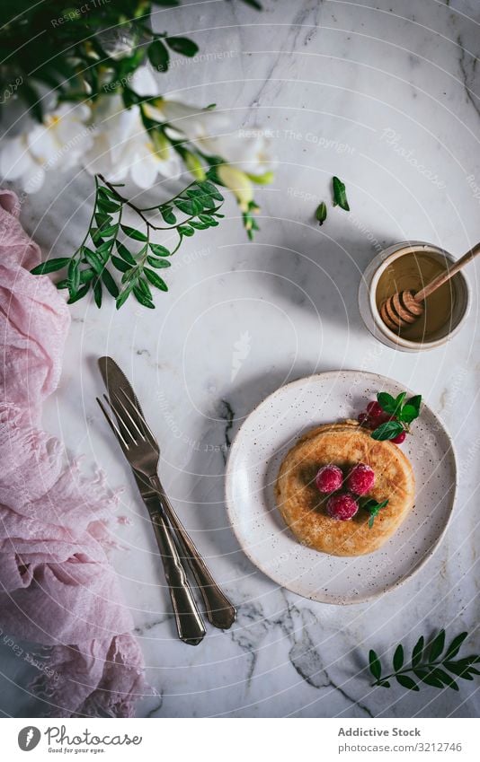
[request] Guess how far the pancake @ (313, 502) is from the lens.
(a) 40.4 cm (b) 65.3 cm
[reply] (b) 65.3 cm
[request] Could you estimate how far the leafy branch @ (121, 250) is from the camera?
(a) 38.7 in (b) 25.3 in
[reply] (b) 25.3 in
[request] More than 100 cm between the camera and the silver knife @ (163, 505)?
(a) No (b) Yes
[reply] (a) No
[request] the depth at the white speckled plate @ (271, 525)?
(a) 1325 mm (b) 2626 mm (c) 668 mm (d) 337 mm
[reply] (c) 668 mm
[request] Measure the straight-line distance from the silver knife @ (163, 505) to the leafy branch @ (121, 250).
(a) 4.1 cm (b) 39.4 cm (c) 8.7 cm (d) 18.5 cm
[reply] (d) 18.5 cm
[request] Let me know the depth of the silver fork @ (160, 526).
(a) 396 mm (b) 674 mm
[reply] (b) 674 mm
